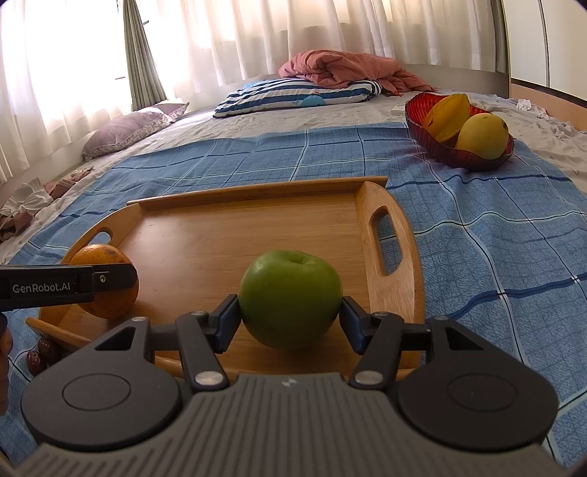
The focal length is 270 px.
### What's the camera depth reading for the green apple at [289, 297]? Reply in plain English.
The picture puts the green apple at [289, 297] at a depth of 4.5 inches.

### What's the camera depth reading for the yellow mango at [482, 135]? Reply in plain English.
The picture puts the yellow mango at [482, 135] at a depth of 12.5 inches.

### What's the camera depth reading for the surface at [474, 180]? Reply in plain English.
The picture puts the surface at [474, 180] at a depth of 12.3 inches.

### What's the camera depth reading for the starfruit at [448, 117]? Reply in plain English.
The picture puts the starfruit at [448, 117] at a depth of 15.0 inches.

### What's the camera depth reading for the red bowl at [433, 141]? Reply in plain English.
The picture puts the red bowl at [433, 141] at a depth of 14.4 inches.

